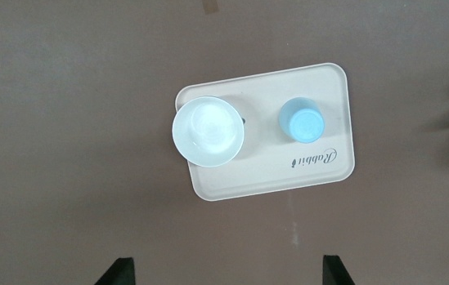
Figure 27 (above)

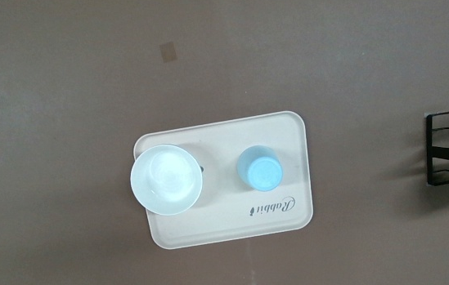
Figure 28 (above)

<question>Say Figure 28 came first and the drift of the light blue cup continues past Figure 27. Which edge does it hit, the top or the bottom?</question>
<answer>the top</answer>
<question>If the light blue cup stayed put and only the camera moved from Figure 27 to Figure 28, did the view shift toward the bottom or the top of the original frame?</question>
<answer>the top</answer>
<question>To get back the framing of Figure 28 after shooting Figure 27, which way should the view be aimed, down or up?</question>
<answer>up</answer>
